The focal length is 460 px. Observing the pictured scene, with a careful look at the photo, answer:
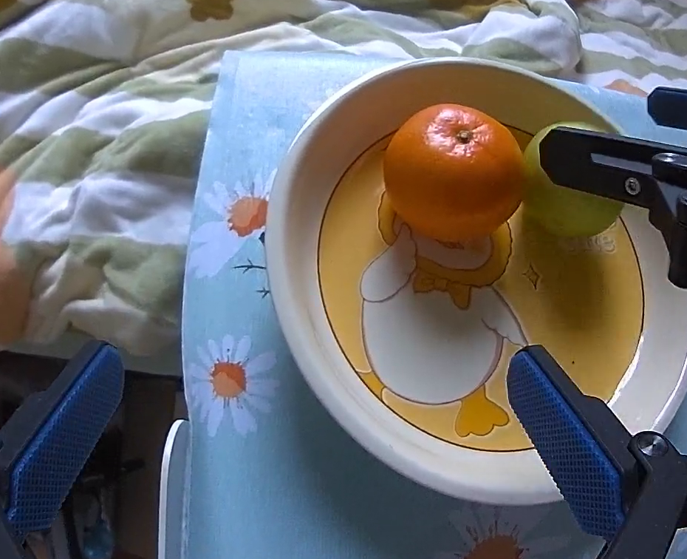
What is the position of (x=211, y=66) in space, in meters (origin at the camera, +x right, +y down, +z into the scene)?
(-0.156, -0.251, 0.483)

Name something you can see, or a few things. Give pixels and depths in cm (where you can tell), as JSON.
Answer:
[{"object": "cream plate", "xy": [314, 325]}, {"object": "green apple", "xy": [565, 211], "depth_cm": 16.9}, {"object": "crumpled green-striped flowered quilt", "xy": [63, 59], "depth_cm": 43.0}]

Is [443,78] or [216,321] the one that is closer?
[216,321]

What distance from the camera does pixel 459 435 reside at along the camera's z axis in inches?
6.40

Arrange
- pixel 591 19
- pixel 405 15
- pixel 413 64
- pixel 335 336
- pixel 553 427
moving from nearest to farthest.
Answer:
pixel 553 427
pixel 335 336
pixel 413 64
pixel 405 15
pixel 591 19

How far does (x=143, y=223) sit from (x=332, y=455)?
0.287m

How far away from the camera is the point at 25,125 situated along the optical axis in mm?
412

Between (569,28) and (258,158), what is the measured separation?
484 mm

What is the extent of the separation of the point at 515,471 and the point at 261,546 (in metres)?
0.094

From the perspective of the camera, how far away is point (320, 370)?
0.460ft

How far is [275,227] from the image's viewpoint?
6.14 inches

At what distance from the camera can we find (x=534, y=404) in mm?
99

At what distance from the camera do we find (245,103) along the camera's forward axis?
0.222 meters

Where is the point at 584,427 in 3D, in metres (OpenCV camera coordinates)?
(0.048, 0.031, 0.079)

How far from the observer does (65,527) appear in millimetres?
496

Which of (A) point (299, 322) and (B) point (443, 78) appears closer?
(A) point (299, 322)

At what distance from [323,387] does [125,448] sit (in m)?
0.582

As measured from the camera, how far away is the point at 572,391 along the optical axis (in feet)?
0.294
